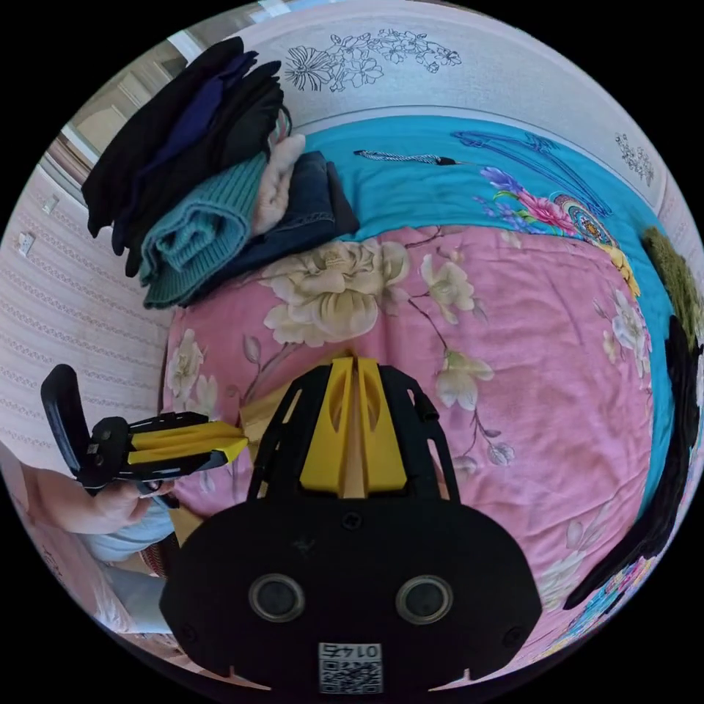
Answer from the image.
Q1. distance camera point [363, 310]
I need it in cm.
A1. 19.8 centimetres.

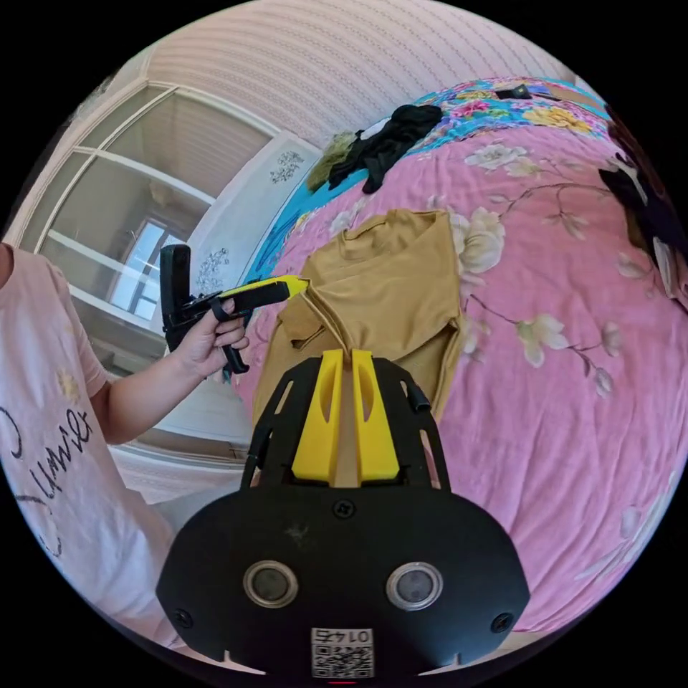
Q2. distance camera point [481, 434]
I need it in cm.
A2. 14.5 centimetres.

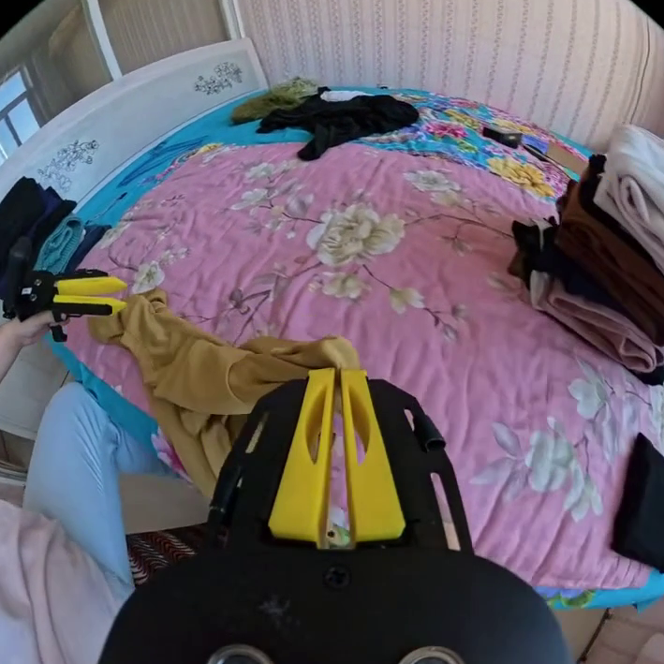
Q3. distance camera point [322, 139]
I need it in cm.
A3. 63.1 centimetres.

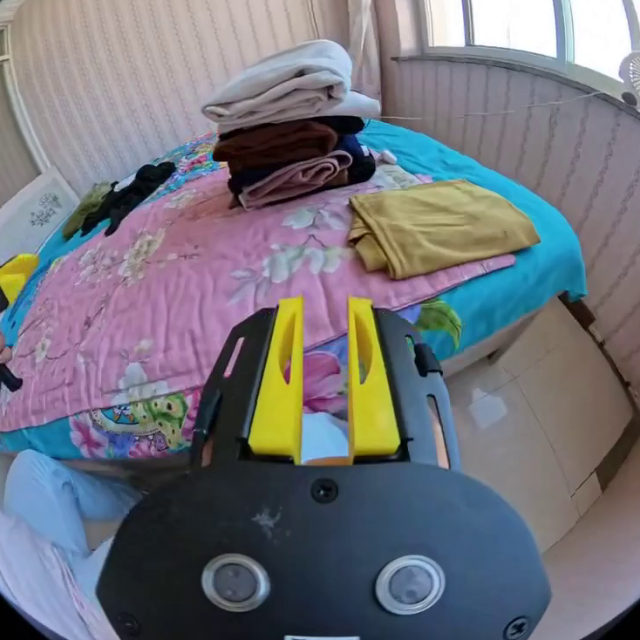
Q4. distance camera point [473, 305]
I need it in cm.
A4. 30.2 centimetres.

